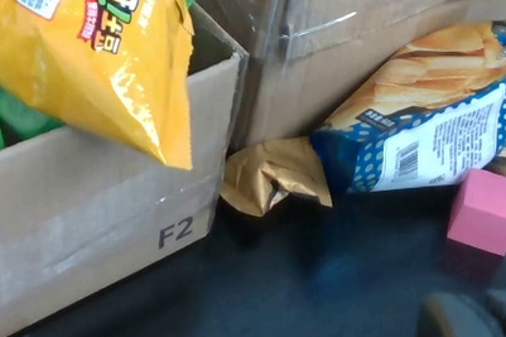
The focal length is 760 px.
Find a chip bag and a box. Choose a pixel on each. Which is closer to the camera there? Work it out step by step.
Chip bag: pixel (452, 99), depth: about 49.2 cm
Box: pixel (64, 212), depth: about 38.6 cm
Depths: 38.6 < 49.2
Closer: box
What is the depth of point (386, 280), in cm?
49.6
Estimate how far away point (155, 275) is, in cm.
48.8
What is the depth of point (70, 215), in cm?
39.0
